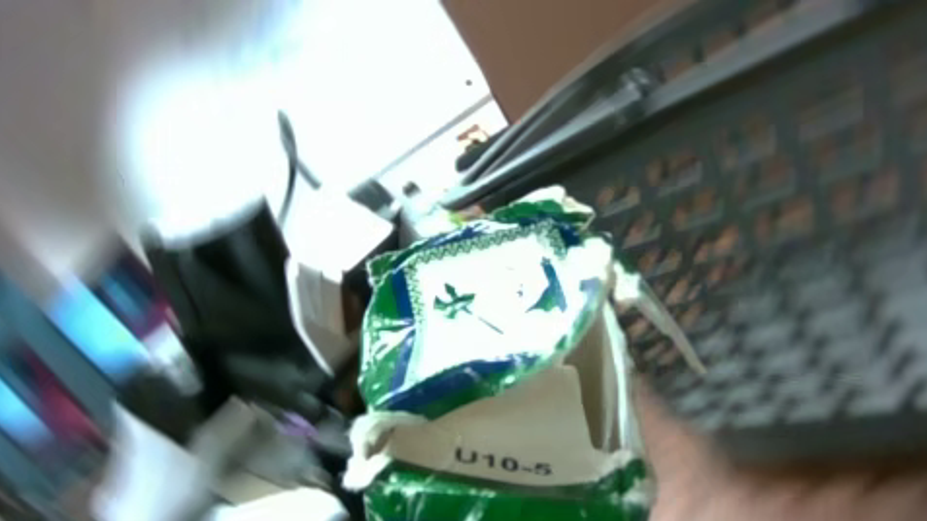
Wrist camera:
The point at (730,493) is zero centimetres above the table.
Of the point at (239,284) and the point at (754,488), the point at (754,488) is lower.
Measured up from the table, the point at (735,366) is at ten centimetres.
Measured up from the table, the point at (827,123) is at twenty-three centimetres.
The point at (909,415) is four centimetres above the table.
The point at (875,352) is nine centimetres above the table.
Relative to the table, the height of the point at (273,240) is thirty-two centimetres.
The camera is thirty-three centimetres above the table.
